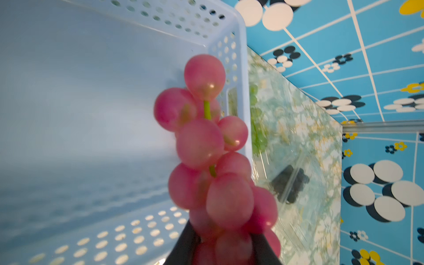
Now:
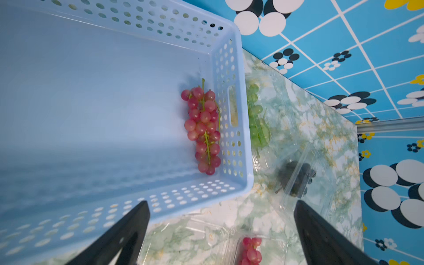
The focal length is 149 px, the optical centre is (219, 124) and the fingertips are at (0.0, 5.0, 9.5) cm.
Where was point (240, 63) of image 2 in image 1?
[244, 63]
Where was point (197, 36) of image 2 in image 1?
[192, 23]
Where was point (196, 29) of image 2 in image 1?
[192, 15]
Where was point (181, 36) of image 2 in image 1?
[173, 22]
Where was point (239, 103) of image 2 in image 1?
[241, 107]
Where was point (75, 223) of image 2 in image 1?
out of view
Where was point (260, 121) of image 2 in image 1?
[258, 125]
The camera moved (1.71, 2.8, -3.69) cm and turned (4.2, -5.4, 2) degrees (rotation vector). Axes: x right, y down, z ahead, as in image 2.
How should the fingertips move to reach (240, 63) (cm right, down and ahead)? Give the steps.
In image 1: (244, 63)
Lens distortion: small
Without the rotation = (244, 63) rotated by (-4.2, 5.4, -2) degrees = (256, 73)
Shift in x = 256 - 240 = 16 px
Pixels from centre = 256 - 219 = 37 px
Depth = (focal length * move right - pixels from centre * move ahead) / shift = (149 * 1.71 - 37 * (-3.69)) / 16 = (254.79 - (-136.53)) / 16 = 391.32 / 16 = 24.5 cm
Right of the camera ≈ 3.5 cm
Down from the camera ≈ -9.4 cm
From the fingertips = (right, down, depth) - fingertips = (3.5, -9.4, 24.5) - (0.0, 5.0, 9.5) = (3.5, -14.4, 15.0) cm
Would closing now pinch that exact spot? no
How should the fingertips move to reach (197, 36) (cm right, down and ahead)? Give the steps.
In image 1: (192, 23)
Lens distortion: small
Without the rotation = (192, 23) rotated by (-4.2, 5.4, -2) degrees = (204, 40)
Shift in x = 204 - 197 = 7 px, too small to triangulate
Depth by eye ≈ 25.8 cm
Right of the camera ≈ -3.9 cm
Down from the camera ≈ -14.4 cm
From the fingertips = (right, down, depth) - fingertips = (-3.9, -14.4, 25.8) - (0.0, 5.0, 9.5) = (-3.9, -19.4, 16.3) cm
Would closing now pinch that exact spot? no
